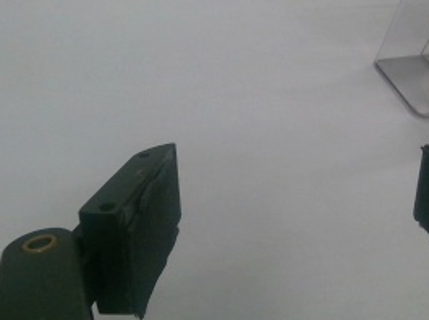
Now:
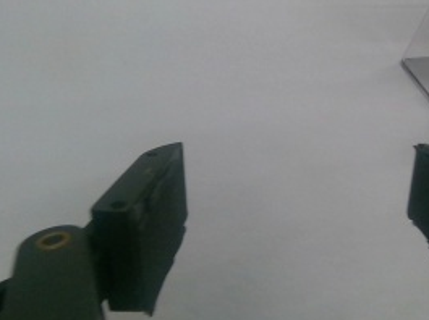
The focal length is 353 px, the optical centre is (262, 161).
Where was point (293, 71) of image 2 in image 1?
[262, 78]
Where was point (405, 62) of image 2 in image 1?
[378, 63]
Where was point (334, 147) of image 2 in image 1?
[301, 155]
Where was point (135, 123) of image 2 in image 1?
[94, 139]
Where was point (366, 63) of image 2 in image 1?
[338, 66]
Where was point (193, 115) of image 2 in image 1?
[155, 128]
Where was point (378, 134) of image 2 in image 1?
[347, 139]
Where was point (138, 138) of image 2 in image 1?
[97, 154]
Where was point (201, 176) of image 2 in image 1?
hidden
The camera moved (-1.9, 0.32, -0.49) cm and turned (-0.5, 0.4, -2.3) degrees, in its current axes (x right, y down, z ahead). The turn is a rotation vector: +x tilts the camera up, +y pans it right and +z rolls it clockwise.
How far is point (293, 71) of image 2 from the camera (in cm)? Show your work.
Match in image 1: (262, 78)
Lens distortion: small
With the camera's turn undone = (262, 78) rotated by (0.5, -0.4, 2.3) degrees = (263, 75)
Shift in x = 263 - 293 = -30 px
Pixels from centre = 263 - 262 = 1 px
Depth = (focal length · move right - pixels from centre · move ahead) / shift = (353 · (-1.9) - 1 · (-0.49)) / (-30) = (-670.7 - (-0.49)) / (-30) = -670.21 / (-30) = 22.3 cm
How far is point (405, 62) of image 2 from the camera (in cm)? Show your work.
Match in image 1: (378, 63)
Lens distortion: small
With the camera's turn undone = (378, 63) rotated by (0.5, -0.4, 2.3) degrees = (379, 65)
Shift in x = 379 - 405 = -26 px
Pixels from centre = 379 - 262 = 117 px
Depth = (focal length · move right - pixels from centre · move ahead) / shift = (353 · (-1.9) - 117 · (-0.49)) / (-26) = (-670.7 - (-57.33)) / (-26) = -613.37 / (-26) = 23.6 cm
